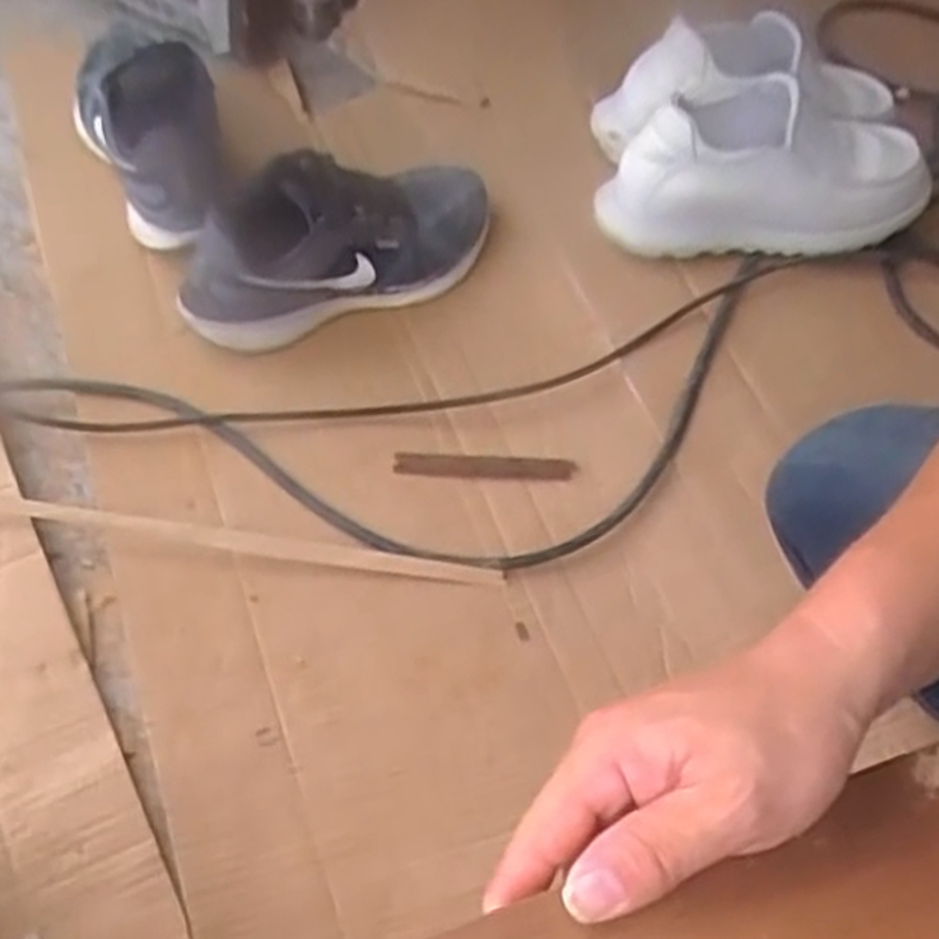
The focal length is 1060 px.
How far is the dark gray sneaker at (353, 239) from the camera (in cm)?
85.8
